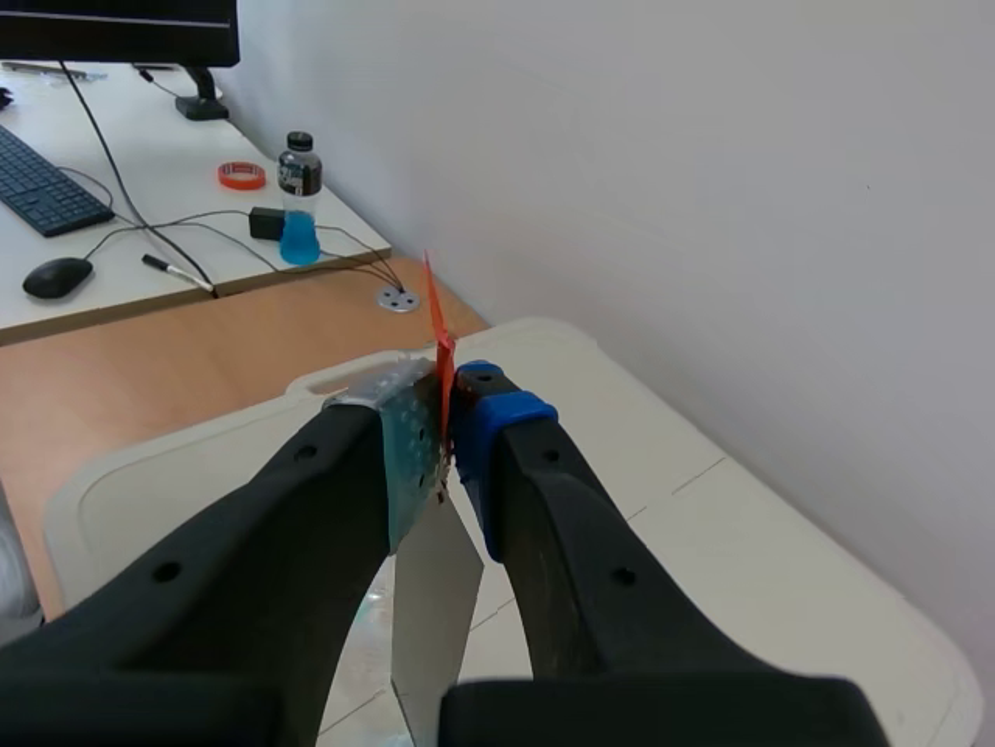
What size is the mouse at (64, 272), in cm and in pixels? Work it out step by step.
Real size ≈ 9.4 cm
Edge pixels: (31, 295), (84, 259)
Apparent size = √((84 - 31)² + (295 - 259)²) = 64 px
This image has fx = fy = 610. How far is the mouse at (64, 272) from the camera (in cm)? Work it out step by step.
Distance from the camera = focal length × real size / apparent size = 610 × 9.4 / 64 = 89.6 cm
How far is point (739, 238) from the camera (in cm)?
69.0
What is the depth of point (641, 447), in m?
0.611
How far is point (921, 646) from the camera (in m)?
0.506
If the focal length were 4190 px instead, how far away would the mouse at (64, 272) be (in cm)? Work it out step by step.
Distance from the camera = focal length × real size / apparent size = 4190 × 9.4 / 64 = 615.4 cm
